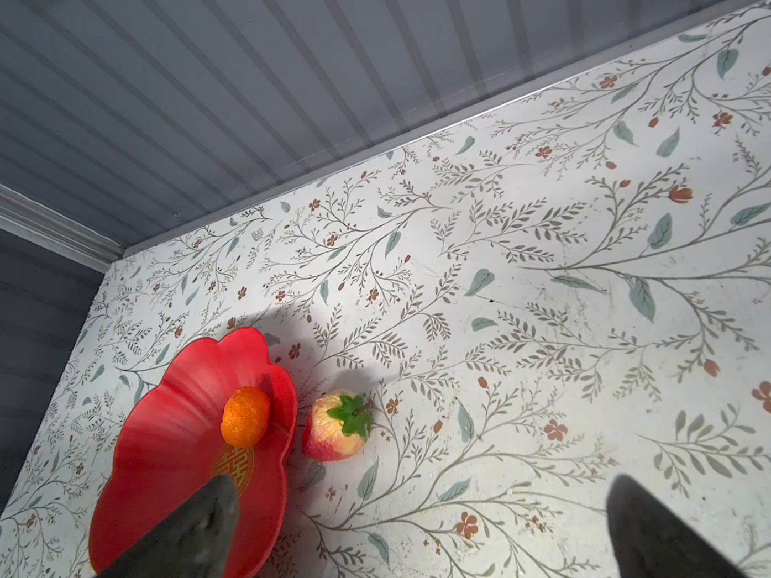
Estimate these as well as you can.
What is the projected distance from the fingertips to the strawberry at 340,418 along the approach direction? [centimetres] 15.9 cm
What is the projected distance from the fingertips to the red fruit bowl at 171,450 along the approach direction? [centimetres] 22.9 cm
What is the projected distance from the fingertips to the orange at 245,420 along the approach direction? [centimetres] 19.8 cm
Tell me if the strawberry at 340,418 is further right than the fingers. Nope
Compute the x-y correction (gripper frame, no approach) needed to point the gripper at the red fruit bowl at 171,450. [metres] Left by 0.272 m, down by 0.249 m
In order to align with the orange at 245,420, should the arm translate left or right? Left
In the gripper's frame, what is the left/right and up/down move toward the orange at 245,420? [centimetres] Left by 16.3 cm, down by 17.6 cm
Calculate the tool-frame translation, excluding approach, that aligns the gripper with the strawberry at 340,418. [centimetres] Left by 6.3 cm, down by 13.5 cm
